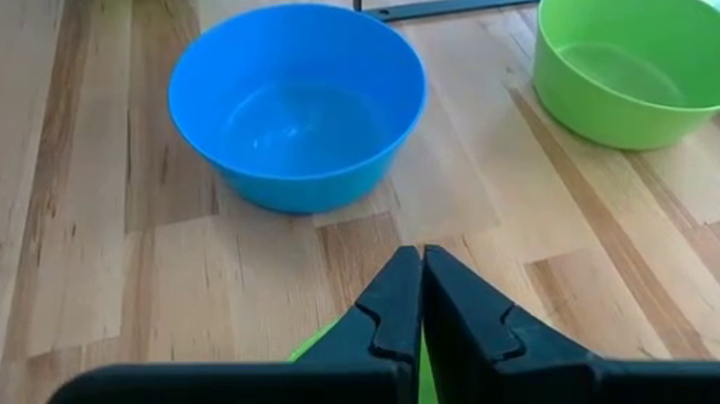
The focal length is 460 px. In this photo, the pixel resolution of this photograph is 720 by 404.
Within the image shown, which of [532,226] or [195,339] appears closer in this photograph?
[195,339]

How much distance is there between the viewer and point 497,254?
0.729ft

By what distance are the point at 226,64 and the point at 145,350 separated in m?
0.15

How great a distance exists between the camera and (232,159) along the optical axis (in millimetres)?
245

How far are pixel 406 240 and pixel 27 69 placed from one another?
25.5 centimetres

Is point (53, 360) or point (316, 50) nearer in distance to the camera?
point (53, 360)

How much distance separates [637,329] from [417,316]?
7.06 inches

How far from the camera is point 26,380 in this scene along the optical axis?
0.19 metres

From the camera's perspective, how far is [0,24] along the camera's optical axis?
310 millimetres

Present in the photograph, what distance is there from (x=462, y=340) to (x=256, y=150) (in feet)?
0.66

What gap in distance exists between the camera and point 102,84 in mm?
281

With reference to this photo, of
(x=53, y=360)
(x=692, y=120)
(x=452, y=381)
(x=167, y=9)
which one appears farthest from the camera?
(x=167, y=9)

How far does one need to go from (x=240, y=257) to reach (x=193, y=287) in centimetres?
2.4

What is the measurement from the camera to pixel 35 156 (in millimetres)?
250

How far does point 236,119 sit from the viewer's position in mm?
260

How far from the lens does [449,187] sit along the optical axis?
244mm

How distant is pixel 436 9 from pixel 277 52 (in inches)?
5.26

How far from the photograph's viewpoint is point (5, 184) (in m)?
0.24

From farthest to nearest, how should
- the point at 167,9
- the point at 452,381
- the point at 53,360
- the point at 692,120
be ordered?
the point at 167,9, the point at 692,120, the point at 53,360, the point at 452,381

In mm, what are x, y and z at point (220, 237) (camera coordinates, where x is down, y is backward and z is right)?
(17, -225, -66)

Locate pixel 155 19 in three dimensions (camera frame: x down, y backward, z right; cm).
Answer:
(-12.6, -31.8, -14.0)

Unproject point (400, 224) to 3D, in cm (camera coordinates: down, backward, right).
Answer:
(1.1, -23.0, 2.1)

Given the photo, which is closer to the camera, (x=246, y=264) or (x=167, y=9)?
(x=246, y=264)
